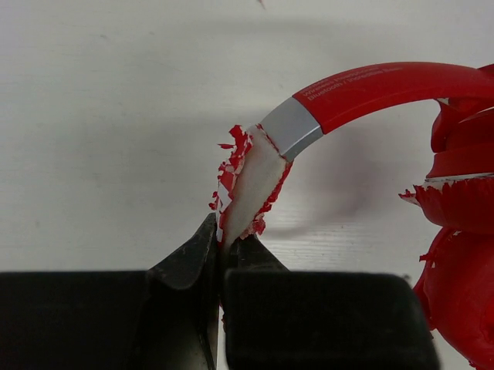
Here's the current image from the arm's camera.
To push the silver collar closer to the headband, which way in the camera image should the gripper shove it, left or right?
right
If air were blown at the headband from the photo's middle outward, which way would the headband be pushed, left or right?
right
